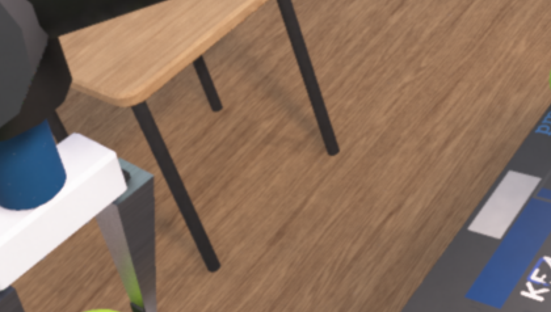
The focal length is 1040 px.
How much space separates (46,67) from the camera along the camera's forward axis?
52.8 cm

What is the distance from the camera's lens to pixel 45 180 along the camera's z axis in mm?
580

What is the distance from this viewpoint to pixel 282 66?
8.460 feet

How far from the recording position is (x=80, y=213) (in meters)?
0.614

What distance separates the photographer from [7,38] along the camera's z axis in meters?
0.461

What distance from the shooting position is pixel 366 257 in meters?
1.999

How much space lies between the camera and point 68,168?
2.009 ft

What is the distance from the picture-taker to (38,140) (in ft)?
1.860
